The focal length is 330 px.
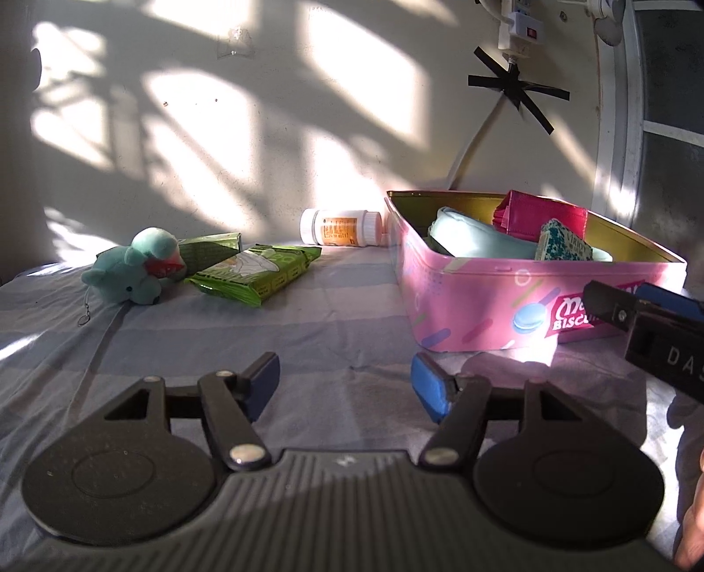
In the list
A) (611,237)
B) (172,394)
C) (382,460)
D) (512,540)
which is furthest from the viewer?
(611,237)

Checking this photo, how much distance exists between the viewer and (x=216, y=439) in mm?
64

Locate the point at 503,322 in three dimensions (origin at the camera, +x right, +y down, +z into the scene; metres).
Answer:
(0.112, 0.028, 0.210)

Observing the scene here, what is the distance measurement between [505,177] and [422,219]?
17.8cm

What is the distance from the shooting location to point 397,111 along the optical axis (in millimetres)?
426

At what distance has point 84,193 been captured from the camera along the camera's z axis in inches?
15.51

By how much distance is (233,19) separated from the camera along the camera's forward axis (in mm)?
328

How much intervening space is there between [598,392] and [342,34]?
0.499m

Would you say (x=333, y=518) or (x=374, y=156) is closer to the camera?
(x=333, y=518)

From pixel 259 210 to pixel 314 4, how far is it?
0.322 metres

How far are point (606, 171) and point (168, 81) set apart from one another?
80.0 cm

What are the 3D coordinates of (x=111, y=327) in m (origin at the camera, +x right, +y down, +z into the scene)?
(-0.217, 0.041, 0.250)

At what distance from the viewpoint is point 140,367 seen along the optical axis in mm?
207

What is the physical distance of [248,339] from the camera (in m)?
0.245

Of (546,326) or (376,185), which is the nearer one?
(546,326)

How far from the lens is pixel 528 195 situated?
0.965 feet

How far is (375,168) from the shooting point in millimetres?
461

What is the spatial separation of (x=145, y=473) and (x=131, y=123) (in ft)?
1.644

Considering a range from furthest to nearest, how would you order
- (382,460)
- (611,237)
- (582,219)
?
1. (611,237)
2. (582,219)
3. (382,460)

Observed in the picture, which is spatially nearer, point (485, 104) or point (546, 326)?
point (546, 326)

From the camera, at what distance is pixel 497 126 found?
45.1 centimetres

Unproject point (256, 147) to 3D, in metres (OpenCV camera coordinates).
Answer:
(-0.122, -0.191, 0.422)

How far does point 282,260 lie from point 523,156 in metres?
0.450
